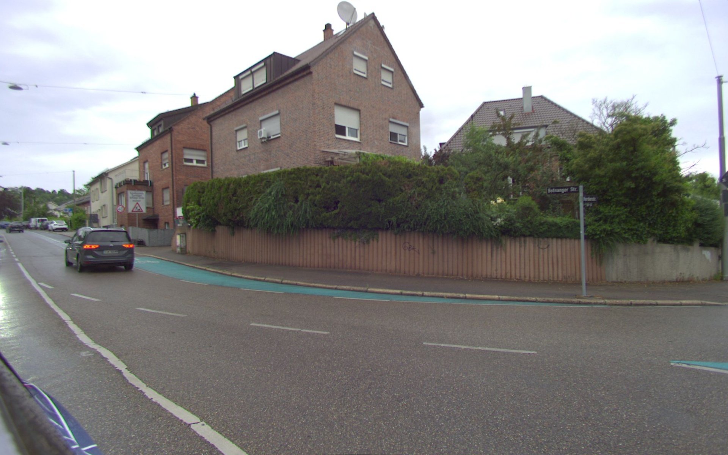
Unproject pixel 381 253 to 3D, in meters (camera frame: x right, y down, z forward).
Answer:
(0.89, 0.99, 14.39)

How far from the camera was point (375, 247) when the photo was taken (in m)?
14.4

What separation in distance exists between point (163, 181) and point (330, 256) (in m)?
21.8

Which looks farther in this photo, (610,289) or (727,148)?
(727,148)

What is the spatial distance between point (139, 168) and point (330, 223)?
2907cm

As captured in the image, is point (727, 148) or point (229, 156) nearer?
point (727, 148)

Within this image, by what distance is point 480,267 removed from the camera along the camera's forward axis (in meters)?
13.8

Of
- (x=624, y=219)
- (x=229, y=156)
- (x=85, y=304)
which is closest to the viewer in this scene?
(x=85, y=304)

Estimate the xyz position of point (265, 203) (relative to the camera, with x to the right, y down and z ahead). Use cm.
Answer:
(-375, -90, 1536)

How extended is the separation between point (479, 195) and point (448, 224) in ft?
5.36

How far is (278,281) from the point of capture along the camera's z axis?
12141mm

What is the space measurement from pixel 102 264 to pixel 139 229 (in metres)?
21.2

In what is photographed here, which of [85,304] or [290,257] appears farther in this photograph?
[290,257]

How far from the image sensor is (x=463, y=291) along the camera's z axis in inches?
416

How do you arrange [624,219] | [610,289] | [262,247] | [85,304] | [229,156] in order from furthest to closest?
[229,156] → [262,247] → [624,219] → [610,289] → [85,304]

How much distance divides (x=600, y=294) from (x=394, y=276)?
633 centimetres

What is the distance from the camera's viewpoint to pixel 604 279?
1407cm

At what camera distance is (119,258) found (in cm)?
1346

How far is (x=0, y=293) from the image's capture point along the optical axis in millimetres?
9540

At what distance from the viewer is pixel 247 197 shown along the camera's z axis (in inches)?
634

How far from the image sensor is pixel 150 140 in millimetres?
32103

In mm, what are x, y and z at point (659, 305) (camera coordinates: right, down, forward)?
(7566, 1931, 9507)

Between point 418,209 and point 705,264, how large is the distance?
1260 centimetres
